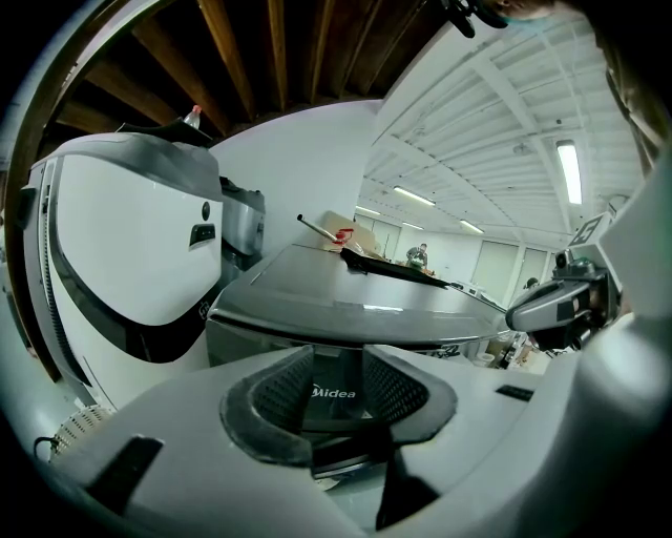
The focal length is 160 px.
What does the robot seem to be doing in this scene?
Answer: It seems to be reaching its gripper toward a grey Midea-branded appliance.
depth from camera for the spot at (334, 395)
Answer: about 4.4 inches
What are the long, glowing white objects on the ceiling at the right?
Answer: Ceiling lights
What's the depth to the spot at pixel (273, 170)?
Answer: about 47.8 inches
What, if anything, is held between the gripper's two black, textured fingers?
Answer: Nothing appears to be held; the fingers are open in front of a grey surface.
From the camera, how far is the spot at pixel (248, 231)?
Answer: about 34.6 inches
